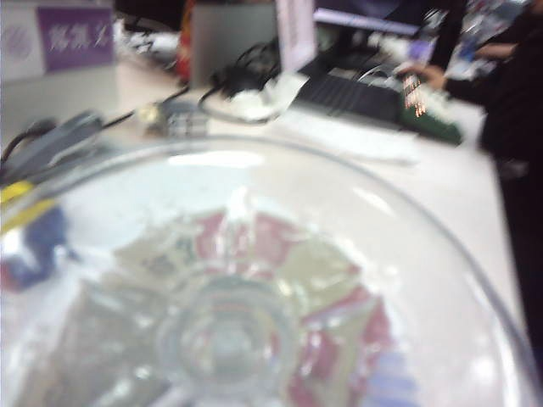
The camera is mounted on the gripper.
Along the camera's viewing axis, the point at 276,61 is ninety-five centimetres out.
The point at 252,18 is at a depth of ninety-two centimetres.
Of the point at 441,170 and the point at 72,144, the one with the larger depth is the point at 441,170.
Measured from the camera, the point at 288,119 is seventy-three centimetres away.
